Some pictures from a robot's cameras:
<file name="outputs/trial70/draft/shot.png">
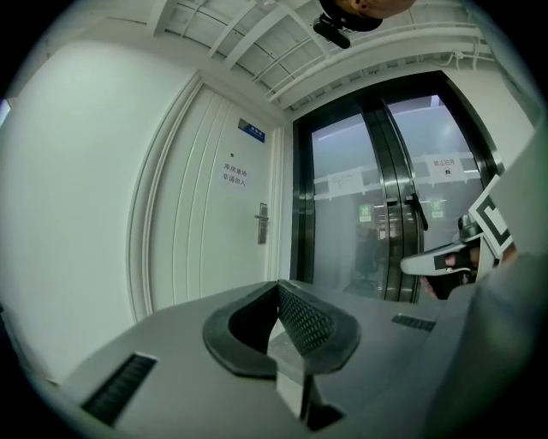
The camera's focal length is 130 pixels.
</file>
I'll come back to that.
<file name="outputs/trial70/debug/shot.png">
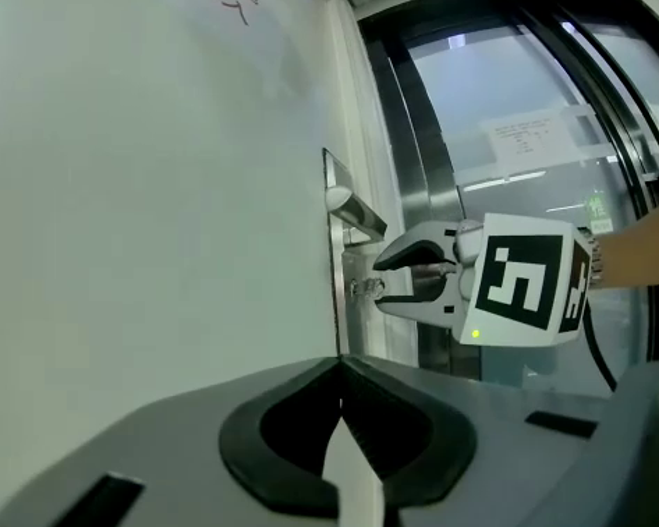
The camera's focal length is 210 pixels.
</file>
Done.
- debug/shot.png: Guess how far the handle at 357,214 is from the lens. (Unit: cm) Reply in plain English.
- The distance between the lens and the handle at 357,214 is 17.4 centimetres.
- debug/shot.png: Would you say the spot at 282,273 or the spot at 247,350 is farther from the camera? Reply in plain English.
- Comparing the spot at 247,350 and the spot at 282,273, the more distant object is the spot at 282,273.
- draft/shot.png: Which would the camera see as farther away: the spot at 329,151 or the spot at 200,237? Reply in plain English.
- Depth comparison of the spot at 329,151 and the spot at 200,237: the farther is the spot at 329,151.
